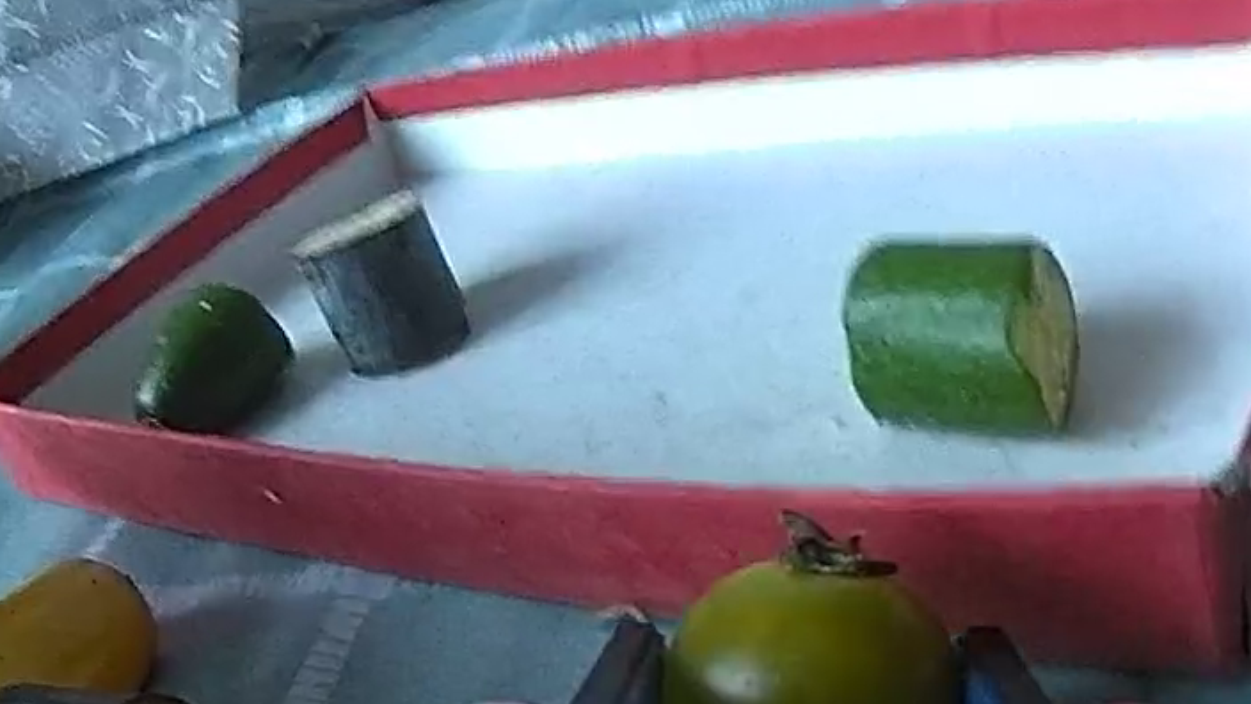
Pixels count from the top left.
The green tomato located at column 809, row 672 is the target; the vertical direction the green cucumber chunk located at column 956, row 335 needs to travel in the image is down.
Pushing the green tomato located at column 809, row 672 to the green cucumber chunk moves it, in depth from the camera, farther
